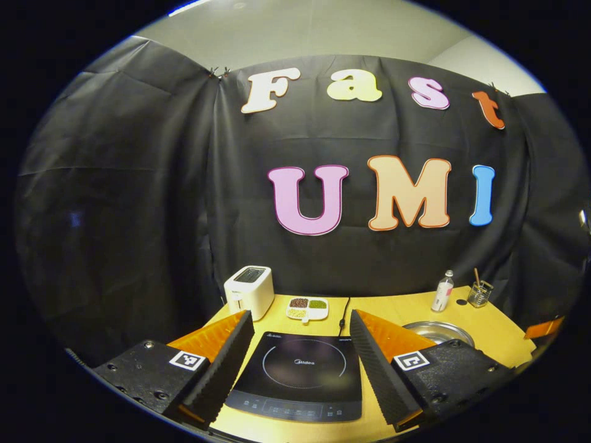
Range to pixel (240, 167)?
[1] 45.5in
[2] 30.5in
[2] 30.5in
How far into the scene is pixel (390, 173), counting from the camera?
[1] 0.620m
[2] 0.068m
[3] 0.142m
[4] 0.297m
[1] 0.620m
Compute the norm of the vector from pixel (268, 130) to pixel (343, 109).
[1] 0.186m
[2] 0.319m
[2] 0.319m
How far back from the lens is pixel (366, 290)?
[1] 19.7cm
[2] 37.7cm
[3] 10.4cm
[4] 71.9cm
[4] 71.9cm
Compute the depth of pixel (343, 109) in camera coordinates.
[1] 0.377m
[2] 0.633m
[2] 0.633m
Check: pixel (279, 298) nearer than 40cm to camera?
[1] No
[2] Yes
[1] No
